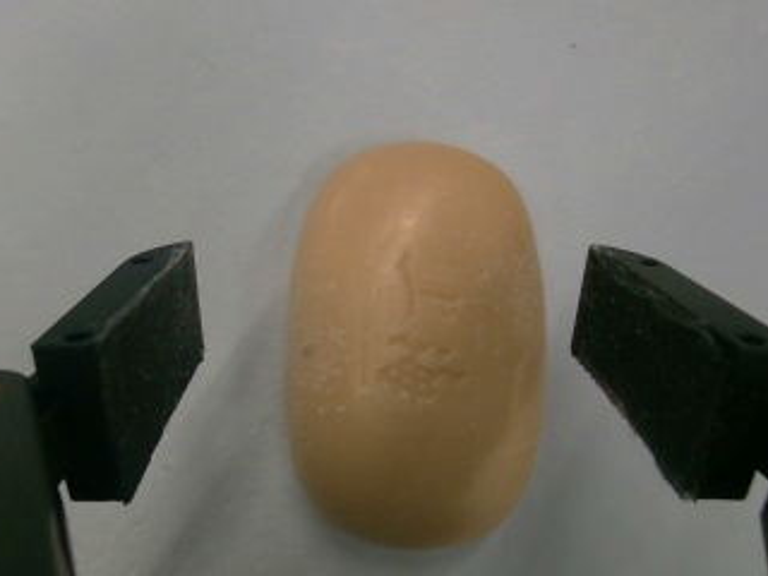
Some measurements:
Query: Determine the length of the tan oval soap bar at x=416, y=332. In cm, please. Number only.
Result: 9.0
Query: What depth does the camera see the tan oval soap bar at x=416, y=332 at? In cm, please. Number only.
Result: 10.8
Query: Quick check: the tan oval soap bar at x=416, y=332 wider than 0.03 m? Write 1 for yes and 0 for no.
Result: 1
